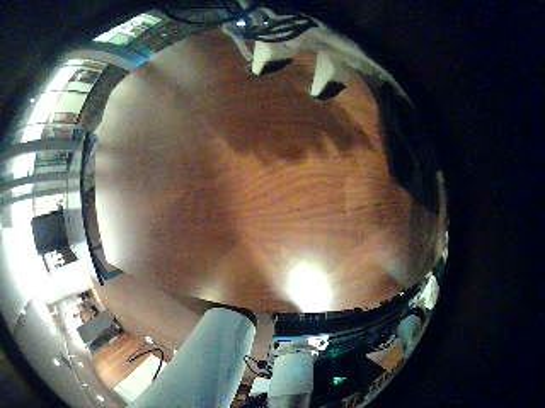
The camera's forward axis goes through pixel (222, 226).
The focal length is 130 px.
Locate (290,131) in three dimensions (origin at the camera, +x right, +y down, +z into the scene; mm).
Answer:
(68, -94, 98)

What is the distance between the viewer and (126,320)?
236.4 centimetres

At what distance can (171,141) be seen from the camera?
0.14 m

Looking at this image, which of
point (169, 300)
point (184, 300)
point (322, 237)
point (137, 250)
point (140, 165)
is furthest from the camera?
point (169, 300)

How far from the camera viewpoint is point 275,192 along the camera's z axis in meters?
0.12

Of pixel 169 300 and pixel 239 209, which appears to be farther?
pixel 169 300

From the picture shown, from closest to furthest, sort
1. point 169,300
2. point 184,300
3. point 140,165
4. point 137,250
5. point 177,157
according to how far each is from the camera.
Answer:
point 177,157, point 140,165, point 137,250, point 184,300, point 169,300

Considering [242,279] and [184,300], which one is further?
[184,300]

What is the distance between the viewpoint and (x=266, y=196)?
12.0cm

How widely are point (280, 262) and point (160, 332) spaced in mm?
2755

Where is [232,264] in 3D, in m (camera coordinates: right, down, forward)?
(0.012, 0.046, 0.147)

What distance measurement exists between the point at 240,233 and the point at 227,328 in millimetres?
990

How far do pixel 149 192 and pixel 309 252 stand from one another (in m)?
0.22

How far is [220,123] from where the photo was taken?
0.12 meters

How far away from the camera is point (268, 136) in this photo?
10.7 cm

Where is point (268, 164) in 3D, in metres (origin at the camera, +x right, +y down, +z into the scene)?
(0.045, -0.061, 0.113)

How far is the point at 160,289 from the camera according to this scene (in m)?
1.36

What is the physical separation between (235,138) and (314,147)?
0.08 m

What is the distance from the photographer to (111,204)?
0.739 feet

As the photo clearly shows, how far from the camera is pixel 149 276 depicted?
0.21 m

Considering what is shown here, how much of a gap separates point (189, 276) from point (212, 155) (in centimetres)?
16.3

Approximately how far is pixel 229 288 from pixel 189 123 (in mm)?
220

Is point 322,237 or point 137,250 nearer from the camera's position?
point 322,237
